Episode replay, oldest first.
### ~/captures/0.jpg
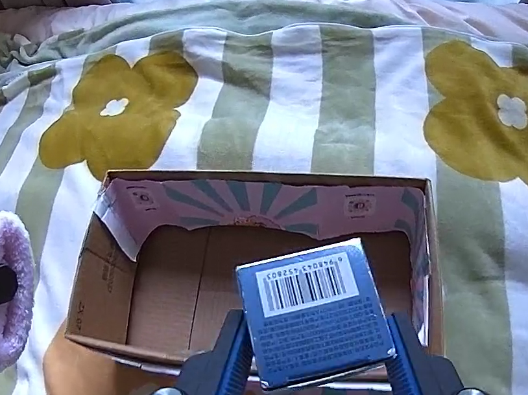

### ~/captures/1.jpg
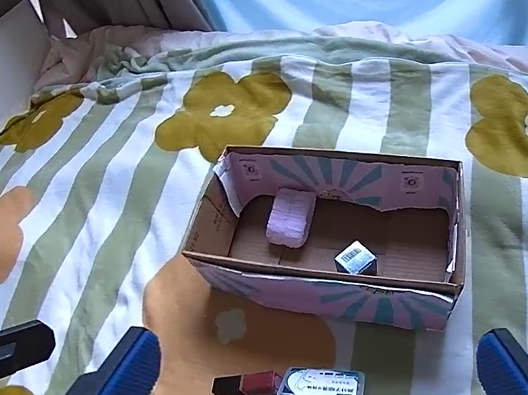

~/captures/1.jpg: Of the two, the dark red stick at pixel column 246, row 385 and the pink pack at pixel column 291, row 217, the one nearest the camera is the dark red stick.
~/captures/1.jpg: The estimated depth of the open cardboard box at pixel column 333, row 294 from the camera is 43 centimeters.
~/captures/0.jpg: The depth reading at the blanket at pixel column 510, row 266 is 38 centimeters.
